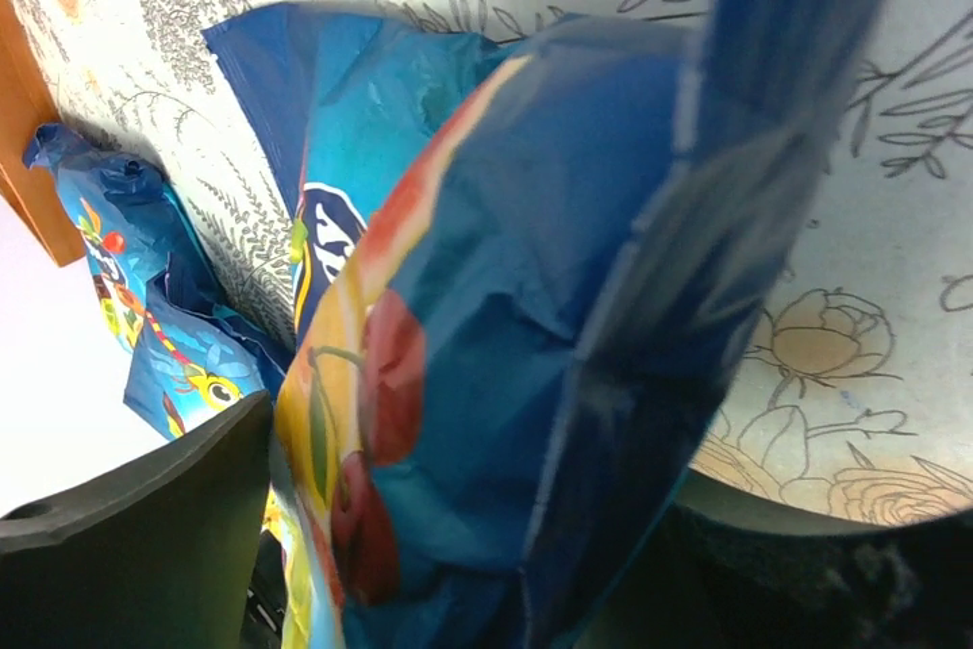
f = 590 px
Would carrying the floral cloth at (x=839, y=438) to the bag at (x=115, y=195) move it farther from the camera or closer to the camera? farther
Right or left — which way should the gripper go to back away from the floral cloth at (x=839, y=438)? left
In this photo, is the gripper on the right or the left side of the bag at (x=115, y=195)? right
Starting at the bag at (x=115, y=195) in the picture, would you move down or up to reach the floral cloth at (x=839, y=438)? down
